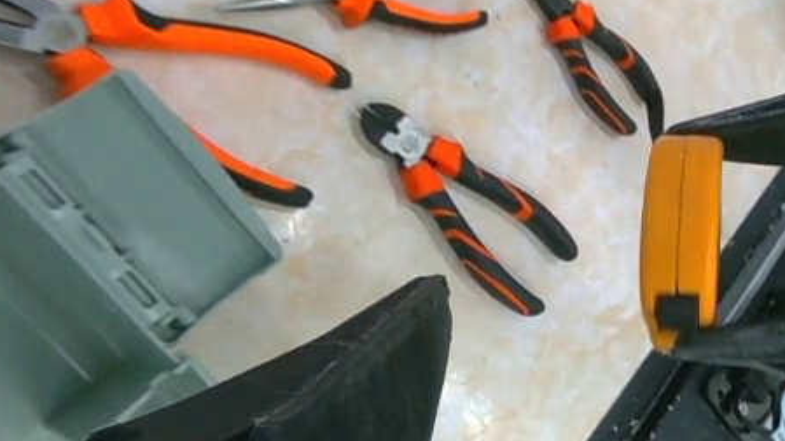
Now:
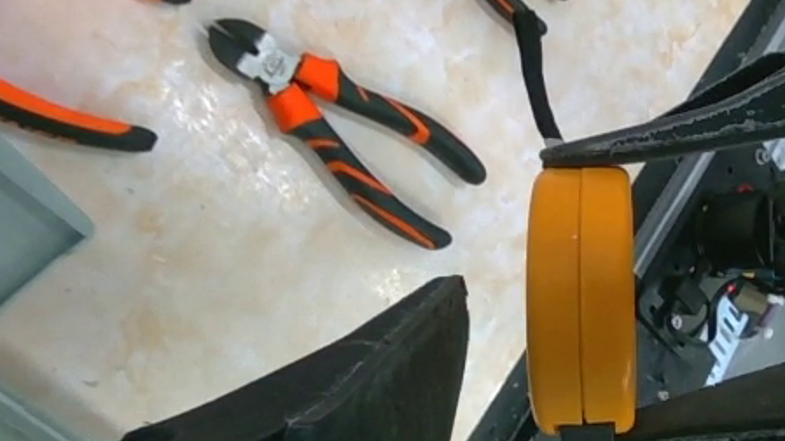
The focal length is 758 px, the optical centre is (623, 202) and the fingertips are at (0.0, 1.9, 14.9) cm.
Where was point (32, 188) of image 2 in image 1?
[235, 206]
